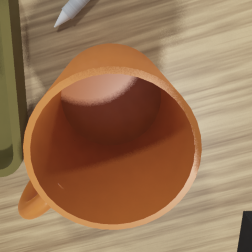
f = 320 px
Q1. Hey, is the mug within 30 cm of your fingertips right now?
A1. Yep

